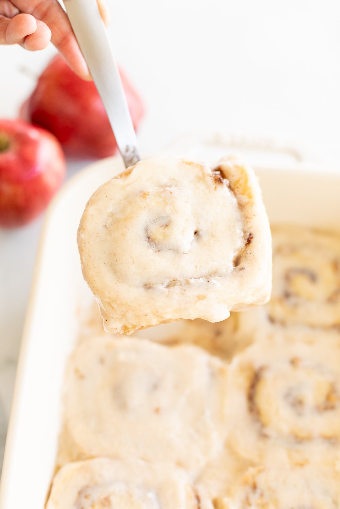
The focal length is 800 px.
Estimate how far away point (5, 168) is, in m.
0.510
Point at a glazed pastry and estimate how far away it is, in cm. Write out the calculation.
Position in the image: (175, 243)
Opposite edges: (82, 265), (267, 221)
Size in pixels = √((267 − 82)² + (265 − 221)²) = 190 px
Actual size ≈ 8.3 cm
Distance from the camera = focal length × actual size / size in pixels = 800 × 8.3 / 190 = 34.9 cm
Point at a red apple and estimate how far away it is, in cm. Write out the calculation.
Position in the image: (76, 111)
Opposite edges: (35, 87), (135, 128)
Size in pixels = √((135 − 35)² + (128 − 87)²) = 108 px
Actual size ≈ 7.5 cm
Distance from the camera = focal length × actual size / size in pixels = 800 × 7.5 / 108 = 55.6 cm
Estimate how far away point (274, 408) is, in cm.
44.4
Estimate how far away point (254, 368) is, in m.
0.458
